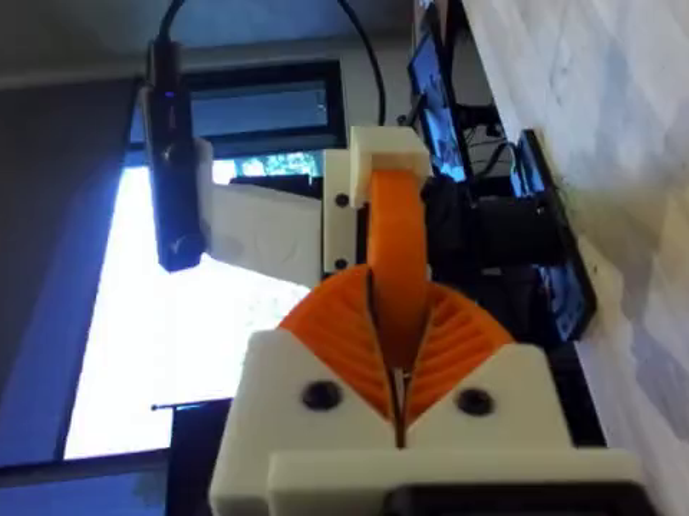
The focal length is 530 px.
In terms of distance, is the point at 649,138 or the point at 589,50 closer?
the point at 649,138

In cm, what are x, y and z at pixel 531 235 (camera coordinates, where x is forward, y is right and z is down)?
(43.4, 15.9, -1.9)

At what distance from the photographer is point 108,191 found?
2.709 m

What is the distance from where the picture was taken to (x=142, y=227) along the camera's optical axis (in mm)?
2607

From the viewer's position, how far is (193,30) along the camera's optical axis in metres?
2.713

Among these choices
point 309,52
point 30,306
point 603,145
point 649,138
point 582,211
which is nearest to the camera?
point 649,138

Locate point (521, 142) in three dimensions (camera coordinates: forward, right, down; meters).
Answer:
(0.508, 0.177, -0.115)

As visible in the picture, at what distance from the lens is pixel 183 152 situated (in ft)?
1.182

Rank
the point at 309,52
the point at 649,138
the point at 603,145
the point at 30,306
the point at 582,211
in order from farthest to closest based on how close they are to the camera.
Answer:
the point at 309,52 > the point at 30,306 > the point at 582,211 > the point at 603,145 > the point at 649,138

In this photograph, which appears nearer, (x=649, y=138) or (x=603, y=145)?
(x=649, y=138)

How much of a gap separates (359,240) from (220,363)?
2135 millimetres

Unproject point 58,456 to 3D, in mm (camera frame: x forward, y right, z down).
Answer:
(2239, -1153, 806)

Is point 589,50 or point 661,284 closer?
point 661,284

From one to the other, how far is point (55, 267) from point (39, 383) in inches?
21.15

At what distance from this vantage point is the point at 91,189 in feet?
8.906

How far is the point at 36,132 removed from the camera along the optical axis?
2868 millimetres

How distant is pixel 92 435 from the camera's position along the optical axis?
7.454ft

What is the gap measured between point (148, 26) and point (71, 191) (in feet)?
3.044

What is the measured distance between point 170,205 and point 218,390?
80.60 inches

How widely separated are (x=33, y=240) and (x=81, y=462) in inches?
42.70

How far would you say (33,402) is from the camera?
91.81 inches

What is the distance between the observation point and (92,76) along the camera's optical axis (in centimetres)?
298.7

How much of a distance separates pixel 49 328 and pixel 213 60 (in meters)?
1.537
